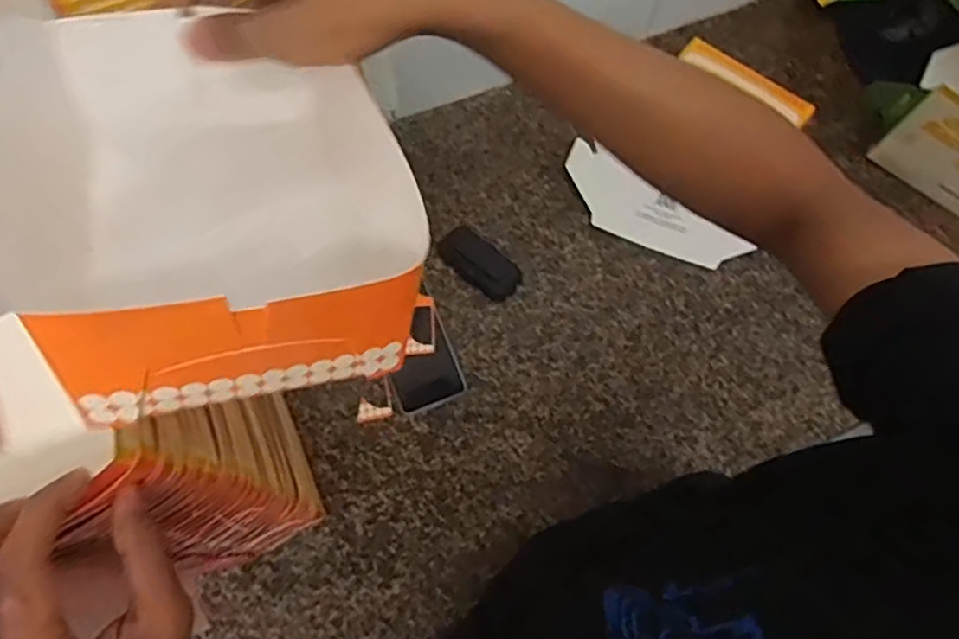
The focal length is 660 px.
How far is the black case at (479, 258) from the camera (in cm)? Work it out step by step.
Opposite edges: (446, 234), (513, 294)
True span ≈ 11.1 cm
Apparent span = sqrt((513 - 446)^2 + (294 - 234)^2) = 90 px
Depth = focal length * true span / apparent span = 660 * 11.1 / 90 = 81.4 cm
